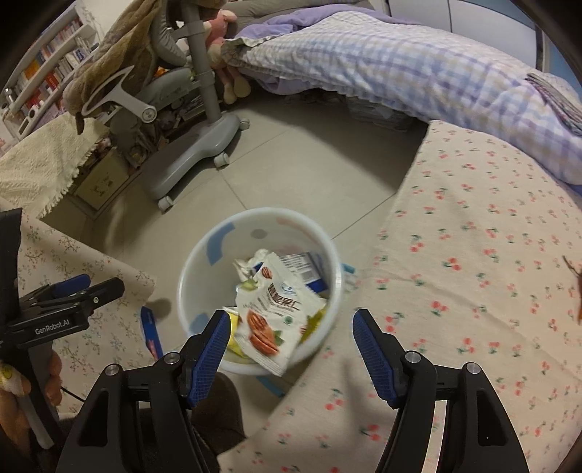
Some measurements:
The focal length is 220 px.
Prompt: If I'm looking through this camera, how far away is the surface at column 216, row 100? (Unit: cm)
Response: 83.9 cm

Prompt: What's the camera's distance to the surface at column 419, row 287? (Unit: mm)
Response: 169 mm

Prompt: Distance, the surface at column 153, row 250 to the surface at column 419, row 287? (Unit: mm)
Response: 879 mm

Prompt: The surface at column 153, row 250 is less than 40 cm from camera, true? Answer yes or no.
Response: no

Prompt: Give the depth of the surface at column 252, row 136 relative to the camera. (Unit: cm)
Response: 95.0 cm

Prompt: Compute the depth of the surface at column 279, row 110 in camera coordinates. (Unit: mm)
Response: 1033 mm

